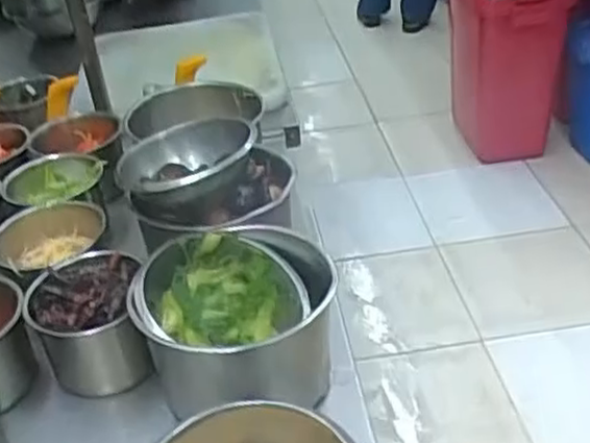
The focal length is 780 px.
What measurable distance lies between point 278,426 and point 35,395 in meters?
0.29

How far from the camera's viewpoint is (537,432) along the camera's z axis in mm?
1662

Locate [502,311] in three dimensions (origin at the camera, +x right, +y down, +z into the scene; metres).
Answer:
(0.500, 0.216, 1.915)

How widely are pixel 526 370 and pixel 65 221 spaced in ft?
3.91

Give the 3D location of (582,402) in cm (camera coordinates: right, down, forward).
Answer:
(60.7, 38.3, 169.4)

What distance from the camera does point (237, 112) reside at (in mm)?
960

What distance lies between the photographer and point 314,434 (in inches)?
22.93

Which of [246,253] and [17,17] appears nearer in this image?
[246,253]

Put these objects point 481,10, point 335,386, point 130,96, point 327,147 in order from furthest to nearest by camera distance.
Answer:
1. point 327,147
2. point 481,10
3. point 130,96
4. point 335,386

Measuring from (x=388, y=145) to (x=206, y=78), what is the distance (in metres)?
1.77

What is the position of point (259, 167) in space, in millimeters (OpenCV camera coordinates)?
(-38, -58, 833)

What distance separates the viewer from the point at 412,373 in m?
1.78

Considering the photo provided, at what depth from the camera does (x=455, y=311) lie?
191.9 cm

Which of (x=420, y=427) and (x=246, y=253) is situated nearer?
(x=246, y=253)

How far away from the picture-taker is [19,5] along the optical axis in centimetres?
147.3

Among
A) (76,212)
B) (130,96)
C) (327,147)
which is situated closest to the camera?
(76,212)

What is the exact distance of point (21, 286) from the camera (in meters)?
0.76

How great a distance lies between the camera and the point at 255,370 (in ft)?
2.32

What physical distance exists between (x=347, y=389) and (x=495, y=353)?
111.0cm

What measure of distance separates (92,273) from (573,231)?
1657 millimetres

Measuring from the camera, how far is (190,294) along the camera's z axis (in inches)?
27.86

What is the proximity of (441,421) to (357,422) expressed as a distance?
1015 mm
